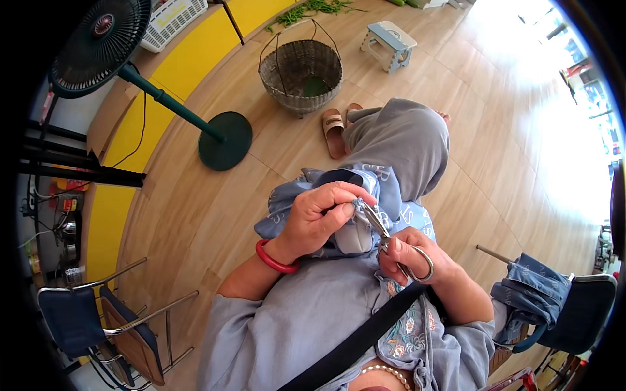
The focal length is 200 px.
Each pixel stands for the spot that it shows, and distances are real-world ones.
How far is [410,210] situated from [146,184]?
1.381 metres

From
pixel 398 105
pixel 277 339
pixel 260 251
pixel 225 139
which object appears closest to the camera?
pixel 277 339

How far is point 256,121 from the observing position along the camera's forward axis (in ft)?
2.842

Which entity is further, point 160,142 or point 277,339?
point 160,142

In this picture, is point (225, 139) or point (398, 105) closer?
point (398, 105)

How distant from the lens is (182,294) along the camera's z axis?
2.851 ft

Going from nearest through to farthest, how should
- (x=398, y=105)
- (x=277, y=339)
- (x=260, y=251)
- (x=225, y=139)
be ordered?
(x=277, y=339)
(x=260, y=251)
(x=398, y=105)
(x=225, y=139)

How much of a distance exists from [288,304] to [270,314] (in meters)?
0.027

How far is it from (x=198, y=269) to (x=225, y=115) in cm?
81.0

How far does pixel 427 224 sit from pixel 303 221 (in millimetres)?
281

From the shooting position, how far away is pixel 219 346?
175 mm

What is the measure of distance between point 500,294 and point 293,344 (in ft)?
2.377

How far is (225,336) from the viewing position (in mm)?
193

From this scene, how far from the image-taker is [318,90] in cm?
86.3

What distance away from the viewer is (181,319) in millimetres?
947

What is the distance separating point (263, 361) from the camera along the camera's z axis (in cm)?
15.9

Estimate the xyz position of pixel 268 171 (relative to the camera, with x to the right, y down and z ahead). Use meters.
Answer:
(-0.248, -0.172, 0.881)

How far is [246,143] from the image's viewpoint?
2.795 feet

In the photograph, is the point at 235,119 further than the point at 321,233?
Yes

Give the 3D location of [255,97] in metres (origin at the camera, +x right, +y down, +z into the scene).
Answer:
(-0.346, -0.572, 0.873)

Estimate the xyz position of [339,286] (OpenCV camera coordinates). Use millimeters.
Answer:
(22, 102, 249)

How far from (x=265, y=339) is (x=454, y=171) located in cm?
106.4

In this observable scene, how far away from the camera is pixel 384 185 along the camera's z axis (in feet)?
0.956
